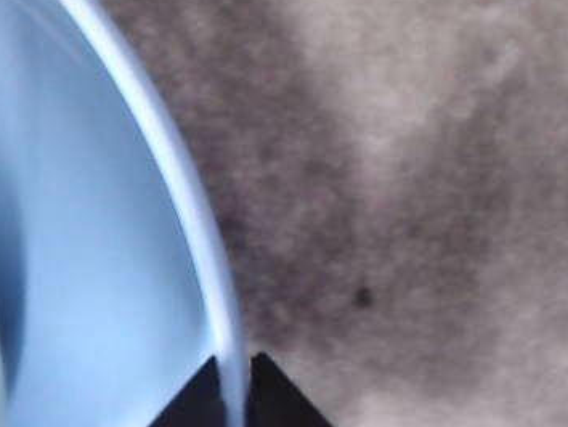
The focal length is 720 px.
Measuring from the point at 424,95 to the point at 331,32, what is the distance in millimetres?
18

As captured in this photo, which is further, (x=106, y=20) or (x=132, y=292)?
(x=132, y=292)

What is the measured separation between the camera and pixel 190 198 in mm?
122

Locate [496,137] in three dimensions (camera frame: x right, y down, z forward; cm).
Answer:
(3.1, -1.1, 10.8)

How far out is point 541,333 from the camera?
0.112m

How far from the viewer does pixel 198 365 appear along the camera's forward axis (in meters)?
0.135

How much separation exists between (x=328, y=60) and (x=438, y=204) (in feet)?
0.094

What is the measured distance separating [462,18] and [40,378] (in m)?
0.111

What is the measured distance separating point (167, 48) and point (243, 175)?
0.086 ft

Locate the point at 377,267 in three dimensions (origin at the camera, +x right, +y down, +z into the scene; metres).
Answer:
(0.015, 0.009, 0.120)

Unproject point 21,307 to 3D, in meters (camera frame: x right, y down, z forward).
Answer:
(-0.056, 0.020, 0.152)

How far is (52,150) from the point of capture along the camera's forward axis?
141 mm

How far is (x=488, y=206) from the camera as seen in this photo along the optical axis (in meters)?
0.111

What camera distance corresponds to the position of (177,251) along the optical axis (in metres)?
0.132

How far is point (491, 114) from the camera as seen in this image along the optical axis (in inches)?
4.22

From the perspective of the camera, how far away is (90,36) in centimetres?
11.5

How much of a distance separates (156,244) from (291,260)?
0.087ft

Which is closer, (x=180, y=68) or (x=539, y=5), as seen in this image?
(x=539, y=5)

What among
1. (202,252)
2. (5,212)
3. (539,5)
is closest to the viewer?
(539,5)

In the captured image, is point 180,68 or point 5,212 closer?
point 180,68

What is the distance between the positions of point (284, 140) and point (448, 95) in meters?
0.028

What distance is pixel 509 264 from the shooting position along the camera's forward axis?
111 mm

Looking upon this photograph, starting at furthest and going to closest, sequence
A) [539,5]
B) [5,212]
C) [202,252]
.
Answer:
1. [5,212]
2. [202,252]
3. [539,5]
